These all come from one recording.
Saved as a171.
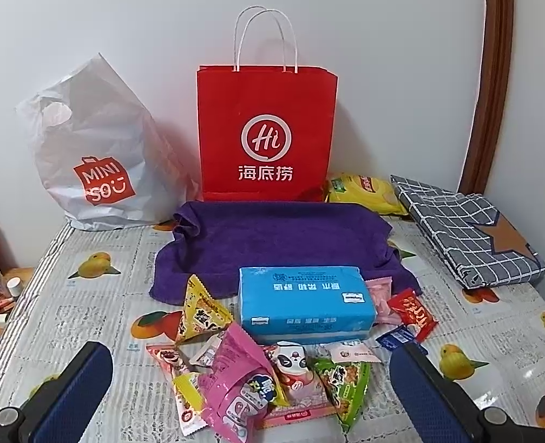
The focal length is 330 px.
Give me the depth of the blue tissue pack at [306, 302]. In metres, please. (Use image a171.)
0.362 metres
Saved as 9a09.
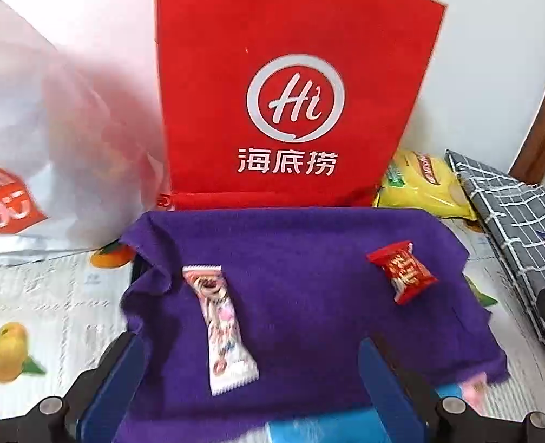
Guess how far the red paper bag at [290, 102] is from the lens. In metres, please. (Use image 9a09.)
0.270 metres
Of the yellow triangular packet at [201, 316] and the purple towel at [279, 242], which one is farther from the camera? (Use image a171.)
the purple towel
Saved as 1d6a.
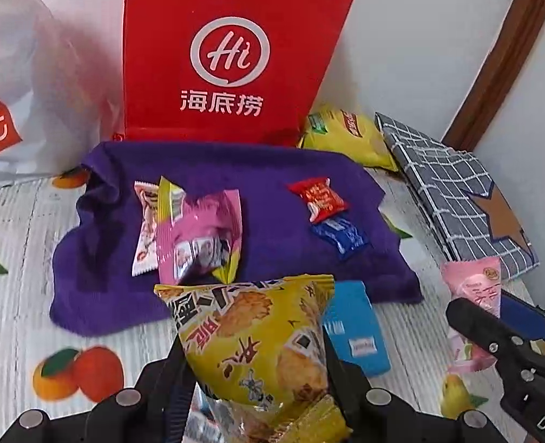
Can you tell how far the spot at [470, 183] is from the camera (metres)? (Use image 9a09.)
0.412 metres
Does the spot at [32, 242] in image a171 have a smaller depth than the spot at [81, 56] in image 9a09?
no
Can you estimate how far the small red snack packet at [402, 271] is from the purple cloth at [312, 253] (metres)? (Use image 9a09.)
0.098 metres
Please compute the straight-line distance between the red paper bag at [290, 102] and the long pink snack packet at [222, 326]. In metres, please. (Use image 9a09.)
0.195 metres
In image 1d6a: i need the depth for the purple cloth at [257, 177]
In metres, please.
0.424 metres
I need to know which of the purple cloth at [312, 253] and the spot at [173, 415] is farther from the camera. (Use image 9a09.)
the purple cloth at [312, 253]
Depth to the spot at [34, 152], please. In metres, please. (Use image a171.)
0.456 metres
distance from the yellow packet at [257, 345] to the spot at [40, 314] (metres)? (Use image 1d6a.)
0.257 metres
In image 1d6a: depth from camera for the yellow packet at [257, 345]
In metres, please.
0.088 metres
